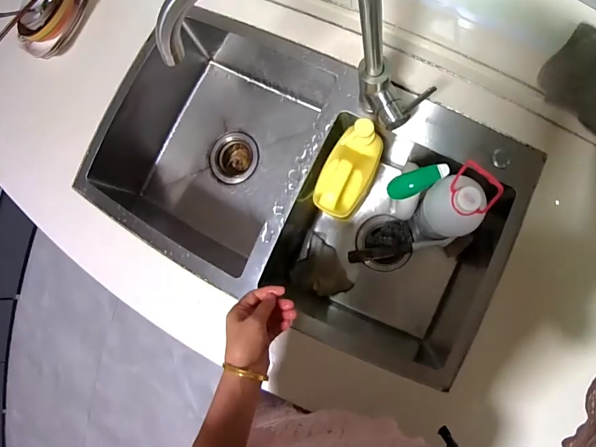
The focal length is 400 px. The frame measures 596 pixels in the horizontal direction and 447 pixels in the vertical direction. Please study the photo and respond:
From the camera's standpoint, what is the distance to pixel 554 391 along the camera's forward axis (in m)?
0.497

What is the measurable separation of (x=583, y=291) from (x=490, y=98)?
0.359 meters

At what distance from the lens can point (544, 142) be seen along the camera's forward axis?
0.550m

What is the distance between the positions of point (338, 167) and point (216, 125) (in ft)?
1.453

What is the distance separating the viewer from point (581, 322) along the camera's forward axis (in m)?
0.509

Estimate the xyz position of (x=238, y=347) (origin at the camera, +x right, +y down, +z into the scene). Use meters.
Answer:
(-0.072, 0.139, 0.438)

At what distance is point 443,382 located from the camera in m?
0.552

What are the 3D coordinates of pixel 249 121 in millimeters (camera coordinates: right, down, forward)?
(-117, -226, 894)

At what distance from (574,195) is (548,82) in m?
0.251

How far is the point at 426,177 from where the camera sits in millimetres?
552

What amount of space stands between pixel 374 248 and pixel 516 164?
12.47 inches

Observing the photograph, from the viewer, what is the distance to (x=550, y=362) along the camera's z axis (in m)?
0.517

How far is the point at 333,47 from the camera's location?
623 millimetres

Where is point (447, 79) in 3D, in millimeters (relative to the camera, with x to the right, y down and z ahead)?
(235, -232, 582)

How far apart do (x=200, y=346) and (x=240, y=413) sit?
231 millimetres

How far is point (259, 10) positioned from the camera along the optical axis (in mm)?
670

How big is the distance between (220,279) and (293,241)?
0.755 ft

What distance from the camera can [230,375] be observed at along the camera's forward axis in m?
0.435
